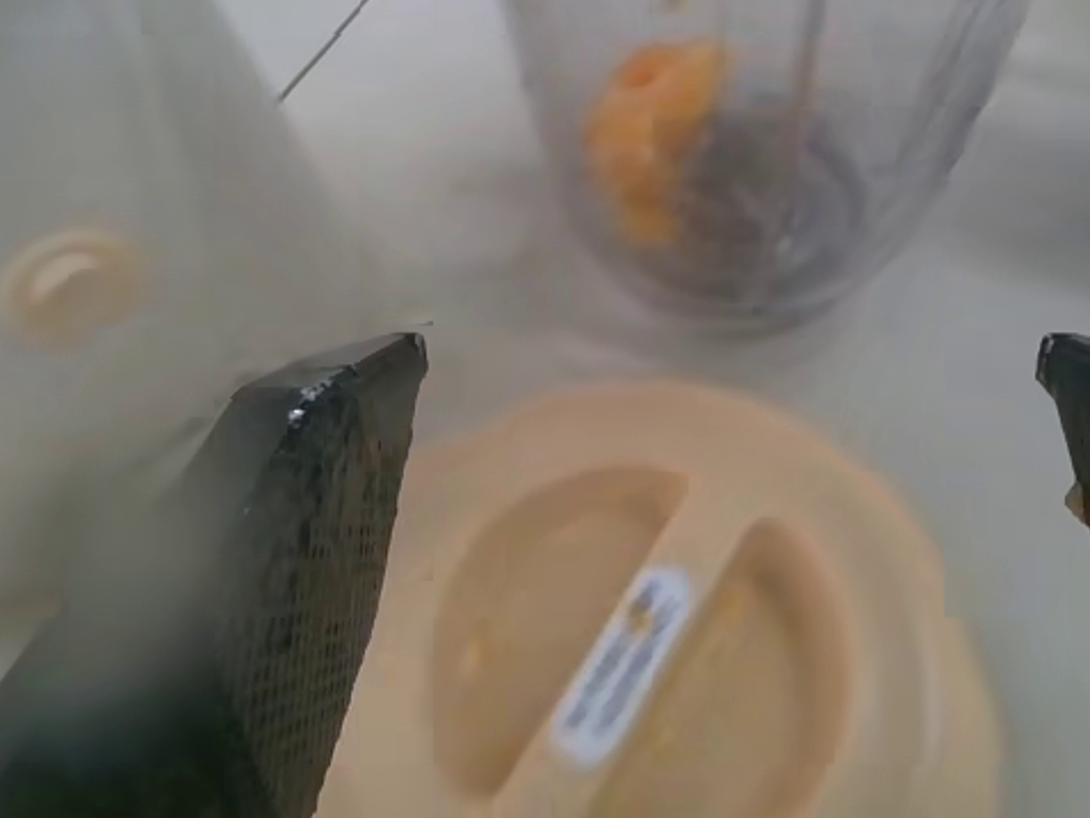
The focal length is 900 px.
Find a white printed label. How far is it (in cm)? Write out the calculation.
Pixel: (598, 709)
Opposite edges: (569, 757), (681, 572)
Apparent span = sqrt((681 - 569)^2 + (757 - 572)^2) = 216 px
Actual span ≈ 3.7 cm
Distance from the camera = focal length * actual span / apparent span = 900 * 3.7 / 216 = 15.4 cm
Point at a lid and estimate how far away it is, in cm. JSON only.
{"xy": [664, 618], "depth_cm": 16.6}
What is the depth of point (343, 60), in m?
0.317
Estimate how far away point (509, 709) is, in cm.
16.4
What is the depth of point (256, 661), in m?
0.059
